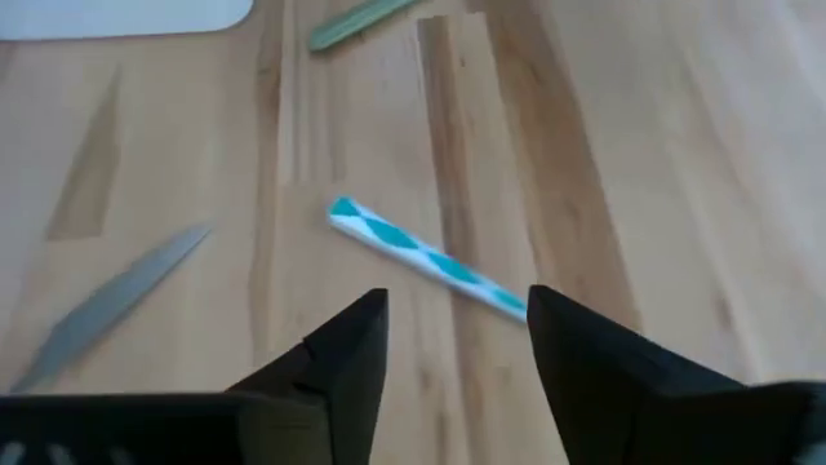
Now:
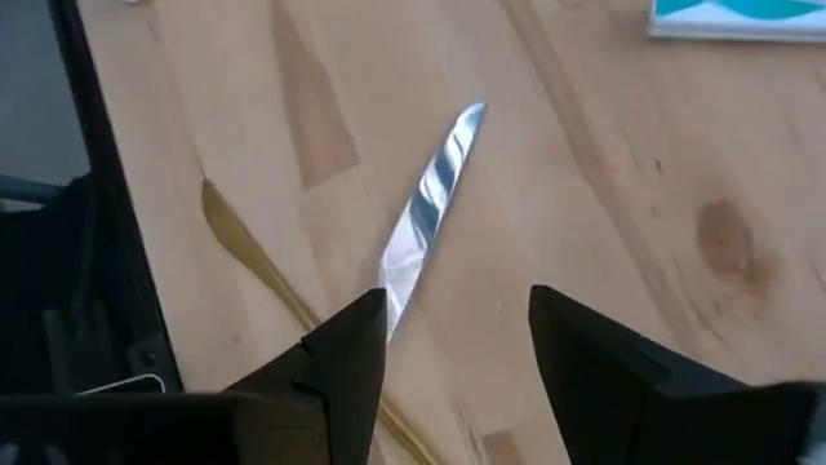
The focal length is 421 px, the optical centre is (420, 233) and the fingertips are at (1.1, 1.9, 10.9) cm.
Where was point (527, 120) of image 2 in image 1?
[231, 252]
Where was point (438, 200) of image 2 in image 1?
[135, 291]
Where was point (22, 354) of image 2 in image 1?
out of view
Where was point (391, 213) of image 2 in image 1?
[98, 286]
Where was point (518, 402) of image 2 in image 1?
out of view
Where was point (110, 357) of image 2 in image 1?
out of view
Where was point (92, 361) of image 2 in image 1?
out of view
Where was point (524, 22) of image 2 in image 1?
[264, 184]
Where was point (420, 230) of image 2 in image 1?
[105, 311]
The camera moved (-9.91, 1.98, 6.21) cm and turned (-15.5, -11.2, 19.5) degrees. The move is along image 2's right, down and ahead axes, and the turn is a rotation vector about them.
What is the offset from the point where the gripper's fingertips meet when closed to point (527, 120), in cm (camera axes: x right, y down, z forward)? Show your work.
In image 1: (231, 252)
Lens distortion: small
Corrected for the turn = (231, 252) rotated by (15.5, 11.2, -19.5) degrees = (318, 187)
Parallax in x = 318 - 527 = -209 px
Pixels from centre = 318 - 420 = -102 px
Depth = (focal length * move right - pixels from centre * move ahead) / parallax = (421 * (-9.91) - (-102) * 6.21) / (-209) = (-4172.11 - (-633.42)) / (-209) = -3538.69 / (-209) = 16.9 cm
Right of the camera = (x - centre x) * depth / focal length = (527 - 420) * 16.9 / 421 = 4.3 cm
Down from the camera = (y - centre y) * depth / focal length = (120 - 233) * 16.9 / 421 = -4.5 cm
From the fingertips = (right, down, depth) - fingertips = (4.3, -4.5, 16.9) - (1.1, 1.9, 10.9) = (3.2, -6.4, 6.0) cm
Between the fingers? no
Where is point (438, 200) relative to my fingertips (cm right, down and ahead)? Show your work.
In image 1: (135, 291)
Lens distortion: small
Corrected for the turn = (135, 291) rotated by (15.5, 11.2, -19.5) degrees = (259, 246)
Parallax in x = 259 - 438 = -179 px
Pixels from centre = 259 - 420 = -161 px
Depth = (focal length * move right - pixels from centre * move ahead) / parallax = (421 * (-9.91) - (-161) * 6.21) / (-179) = (-4172.11 - (-999.81)) / (-179) = -3172.3 / (-179) = 17.7 cm
Right of the camera = (x - centre x) * depth / focal length = (438 - 420) * 17.7 / 421 = 0.8 cm
Down from the camera = (y - centre y) * depth / focal length = (200 - 233) * 17.7 / 421 = -1.4 cm
From the fingertips = (right, down, depth) - fingertips = (0.8, -1.4, 17.7) - (1.1, 1.9, 10.9) = (-0.3, -3.3, 6.8) cm
Between the fingers? no
